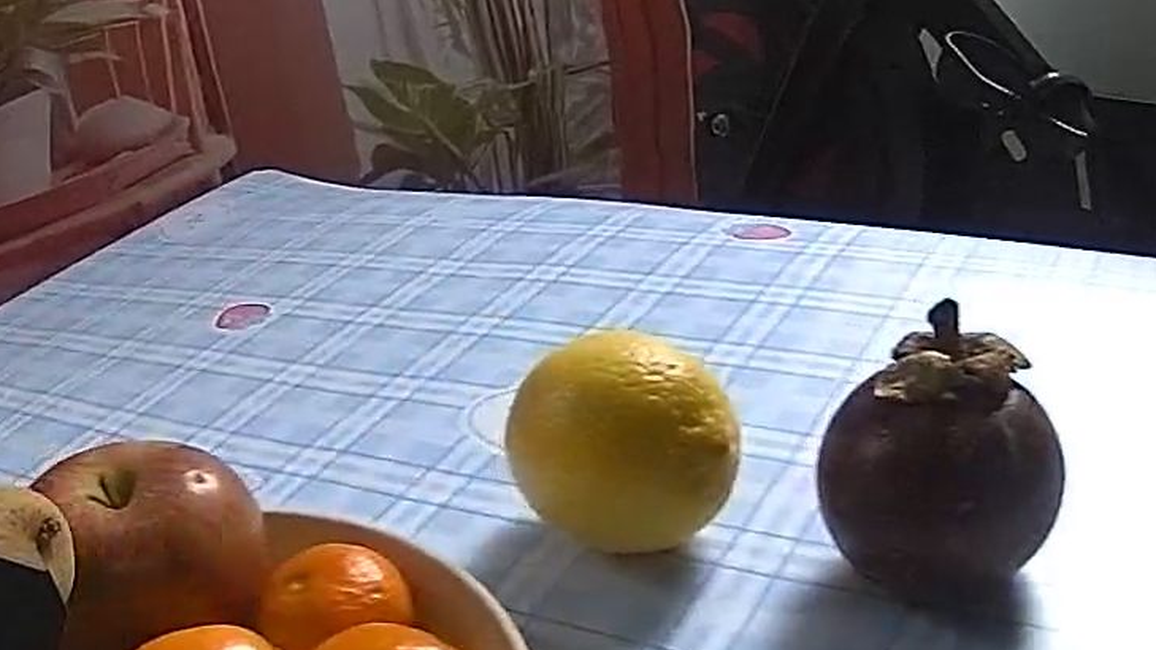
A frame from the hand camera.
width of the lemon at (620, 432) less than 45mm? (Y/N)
N

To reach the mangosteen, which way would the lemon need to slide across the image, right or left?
right

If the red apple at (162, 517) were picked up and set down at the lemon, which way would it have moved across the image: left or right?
right

